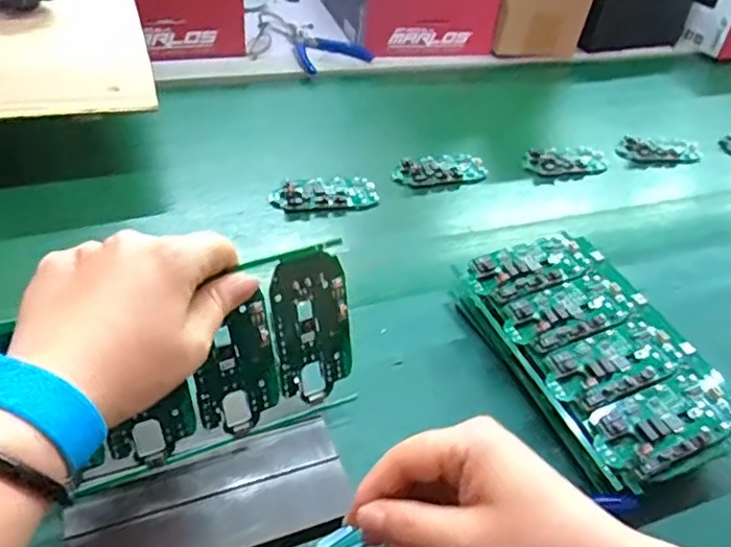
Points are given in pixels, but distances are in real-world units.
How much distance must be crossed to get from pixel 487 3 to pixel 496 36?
5.0 cm

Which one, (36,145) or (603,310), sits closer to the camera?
(603,310)

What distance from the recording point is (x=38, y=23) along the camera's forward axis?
1.878 feet

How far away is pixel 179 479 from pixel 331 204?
0.29 meters

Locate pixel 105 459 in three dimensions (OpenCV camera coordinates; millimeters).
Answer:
(-137, 99, 335)

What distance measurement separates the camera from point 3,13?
1.887 ft

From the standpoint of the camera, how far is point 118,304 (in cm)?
25.2

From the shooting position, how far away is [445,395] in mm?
441

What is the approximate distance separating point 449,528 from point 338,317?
13.7cm

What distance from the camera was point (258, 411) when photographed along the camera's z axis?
36.6 cm

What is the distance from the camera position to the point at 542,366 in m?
0.41

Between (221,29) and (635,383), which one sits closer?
(635,383)

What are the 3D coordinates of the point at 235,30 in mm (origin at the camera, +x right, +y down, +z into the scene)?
(-152, -284, 740)

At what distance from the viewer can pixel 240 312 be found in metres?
0.34

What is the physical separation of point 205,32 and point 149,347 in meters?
0.57

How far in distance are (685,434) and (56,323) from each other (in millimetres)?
347

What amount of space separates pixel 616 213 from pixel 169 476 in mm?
491

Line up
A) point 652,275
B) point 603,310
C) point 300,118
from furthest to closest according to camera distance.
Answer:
point 300,118 > point 652,275 > point 603,310

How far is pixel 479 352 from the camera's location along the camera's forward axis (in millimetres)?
459

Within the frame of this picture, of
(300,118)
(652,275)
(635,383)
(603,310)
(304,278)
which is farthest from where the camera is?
(300,118)

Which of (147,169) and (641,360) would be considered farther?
(147,169)

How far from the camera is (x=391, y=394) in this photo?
1.400 ft

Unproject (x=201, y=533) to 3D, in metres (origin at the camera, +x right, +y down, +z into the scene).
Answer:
(-0.087, 0.138, 0.334)
